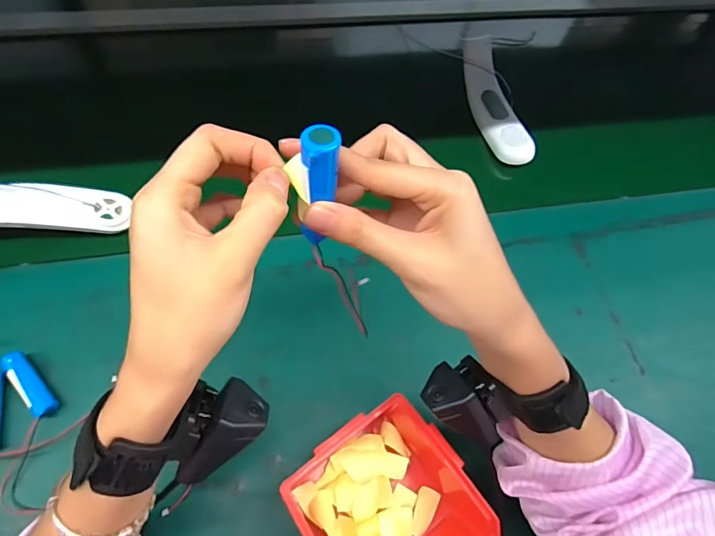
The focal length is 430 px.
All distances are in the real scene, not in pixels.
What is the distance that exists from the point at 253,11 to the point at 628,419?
0.844 metres

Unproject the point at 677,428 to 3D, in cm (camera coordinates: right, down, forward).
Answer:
(31.7, 15.9, 45.9)

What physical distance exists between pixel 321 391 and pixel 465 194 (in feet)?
0.909

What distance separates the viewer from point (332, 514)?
36.8 centimetres

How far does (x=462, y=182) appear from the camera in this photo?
21.0 cm

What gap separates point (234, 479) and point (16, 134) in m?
0.956

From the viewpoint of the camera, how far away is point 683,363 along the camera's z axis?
19.15 inches

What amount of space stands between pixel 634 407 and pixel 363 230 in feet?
1.308

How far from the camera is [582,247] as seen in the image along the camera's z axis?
53.5 centimetres

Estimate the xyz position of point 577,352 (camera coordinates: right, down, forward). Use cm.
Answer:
(23.5, 8.9, 48.2)

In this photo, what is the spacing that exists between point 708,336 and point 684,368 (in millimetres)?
62

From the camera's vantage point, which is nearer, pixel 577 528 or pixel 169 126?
pixel 577 528

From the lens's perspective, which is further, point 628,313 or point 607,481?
point 628,313

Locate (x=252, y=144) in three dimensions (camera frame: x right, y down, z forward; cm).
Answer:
(-5.2, -6.1, 20.3)

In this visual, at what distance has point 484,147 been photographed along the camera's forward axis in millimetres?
604

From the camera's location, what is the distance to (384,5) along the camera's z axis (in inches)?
31.34

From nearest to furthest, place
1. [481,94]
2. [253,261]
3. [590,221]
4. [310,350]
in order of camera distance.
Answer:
[253,261] → [310,350] → [590,221] → [481,94]

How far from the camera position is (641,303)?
0.507m

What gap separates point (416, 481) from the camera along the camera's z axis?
39.9 centimetres

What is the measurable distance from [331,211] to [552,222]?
0.415 metres

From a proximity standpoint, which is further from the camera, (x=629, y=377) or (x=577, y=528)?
(x=629, y=377)

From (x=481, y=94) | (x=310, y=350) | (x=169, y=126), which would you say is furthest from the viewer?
(x=169, y=126)

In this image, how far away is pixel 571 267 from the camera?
0.522 metres
